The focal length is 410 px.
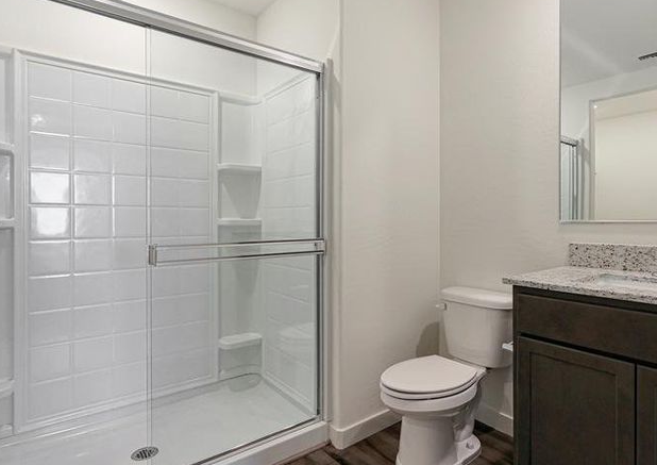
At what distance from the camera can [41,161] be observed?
2160 millimetres

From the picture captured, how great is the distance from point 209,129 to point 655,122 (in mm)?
1951

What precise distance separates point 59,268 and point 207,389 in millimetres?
983

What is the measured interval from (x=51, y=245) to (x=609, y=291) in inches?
97.6

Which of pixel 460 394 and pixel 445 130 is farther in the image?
pixel 445 130

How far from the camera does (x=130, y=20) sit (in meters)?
1.63

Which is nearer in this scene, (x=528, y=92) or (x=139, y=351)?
(x=528, y=92)

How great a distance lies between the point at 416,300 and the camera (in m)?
2.32

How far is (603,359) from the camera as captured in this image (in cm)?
124

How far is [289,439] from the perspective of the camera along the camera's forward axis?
1.95 meters

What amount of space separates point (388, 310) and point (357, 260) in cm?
35

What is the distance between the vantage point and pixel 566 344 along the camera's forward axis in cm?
134

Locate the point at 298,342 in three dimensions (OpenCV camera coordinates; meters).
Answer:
(-0.15, 0.58, 2.21)

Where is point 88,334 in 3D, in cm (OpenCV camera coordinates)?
(-127, 54, 232)

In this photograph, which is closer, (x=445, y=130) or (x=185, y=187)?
(x=185, y=187)

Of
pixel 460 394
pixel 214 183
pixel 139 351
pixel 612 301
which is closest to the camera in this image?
pixel 612 301

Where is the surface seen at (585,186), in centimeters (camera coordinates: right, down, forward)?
(115, -20, 175)

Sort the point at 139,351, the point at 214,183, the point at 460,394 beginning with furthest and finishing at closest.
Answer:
the point at 139,351 → the point at 214,183 → the point at 460,394

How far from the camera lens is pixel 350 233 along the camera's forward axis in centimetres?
205

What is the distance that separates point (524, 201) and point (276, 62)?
54.7 inches

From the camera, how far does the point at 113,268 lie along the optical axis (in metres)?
2.38

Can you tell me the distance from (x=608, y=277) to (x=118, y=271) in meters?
2.42

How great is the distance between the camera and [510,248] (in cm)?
203
